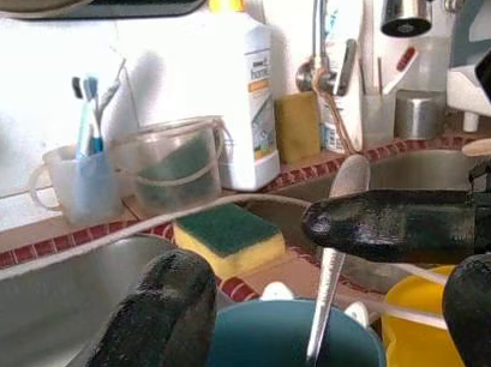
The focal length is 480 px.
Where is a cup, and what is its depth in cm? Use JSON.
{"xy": [84, 184], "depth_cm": 51.6}
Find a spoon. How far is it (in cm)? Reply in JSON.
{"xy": [352, 179], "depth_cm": 20.8}
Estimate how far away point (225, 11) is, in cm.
53.6
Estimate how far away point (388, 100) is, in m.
0.73
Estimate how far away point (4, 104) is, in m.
0.50
